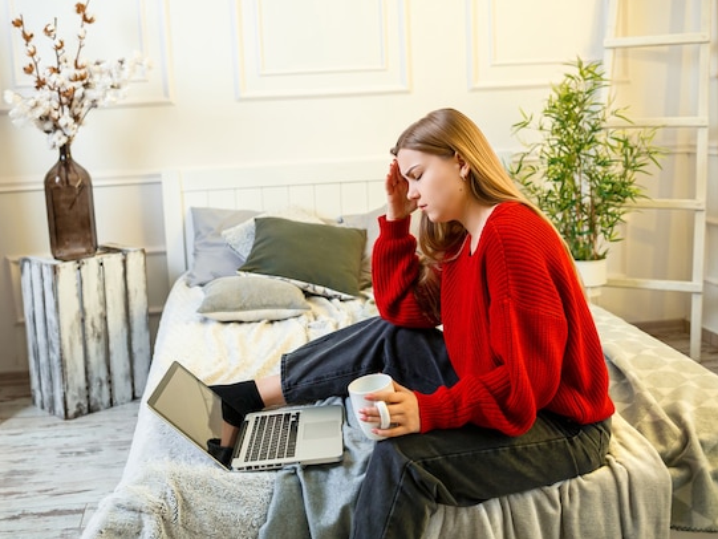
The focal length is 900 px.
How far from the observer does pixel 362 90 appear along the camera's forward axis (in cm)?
383

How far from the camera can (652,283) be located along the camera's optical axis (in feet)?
12.6

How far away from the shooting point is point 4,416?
3.47 meters

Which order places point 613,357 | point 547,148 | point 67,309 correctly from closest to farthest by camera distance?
point 613,357 < point 67,309 < point 547,148

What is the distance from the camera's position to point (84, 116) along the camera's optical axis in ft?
11.2

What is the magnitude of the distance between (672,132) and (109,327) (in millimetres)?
2556

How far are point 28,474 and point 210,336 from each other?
2.45 feet

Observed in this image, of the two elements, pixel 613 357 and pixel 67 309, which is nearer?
pixel 613 357

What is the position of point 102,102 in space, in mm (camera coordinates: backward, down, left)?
(-3389, -626, 963)

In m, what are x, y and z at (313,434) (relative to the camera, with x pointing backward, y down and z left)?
(-2.01, 0.37, 0.10)

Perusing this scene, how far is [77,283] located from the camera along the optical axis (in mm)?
3341

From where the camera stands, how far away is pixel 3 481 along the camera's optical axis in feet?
9.42

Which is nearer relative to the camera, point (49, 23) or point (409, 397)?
point (409, 397)

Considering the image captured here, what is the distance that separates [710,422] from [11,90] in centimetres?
281

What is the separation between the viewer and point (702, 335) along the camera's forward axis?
13.3ft

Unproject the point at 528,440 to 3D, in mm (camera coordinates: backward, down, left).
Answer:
(-1764, 333, -331)

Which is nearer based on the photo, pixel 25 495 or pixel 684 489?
pixel 684 489

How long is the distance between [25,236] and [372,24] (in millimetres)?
1692

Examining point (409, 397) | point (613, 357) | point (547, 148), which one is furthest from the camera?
point (547, 148)

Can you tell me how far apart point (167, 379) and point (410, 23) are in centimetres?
227

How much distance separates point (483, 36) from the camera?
386 cm

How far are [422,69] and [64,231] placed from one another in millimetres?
1619

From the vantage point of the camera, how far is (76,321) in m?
3.36
